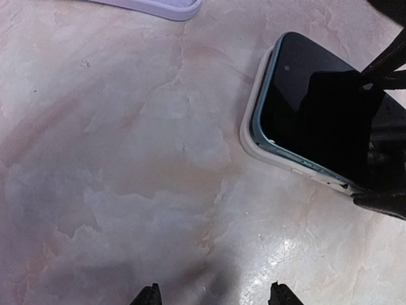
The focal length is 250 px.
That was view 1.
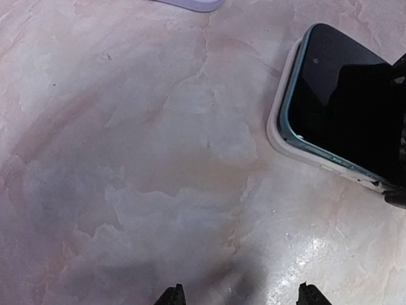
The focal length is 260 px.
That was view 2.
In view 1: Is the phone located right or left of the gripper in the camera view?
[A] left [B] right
B
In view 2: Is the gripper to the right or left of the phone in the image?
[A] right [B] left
B
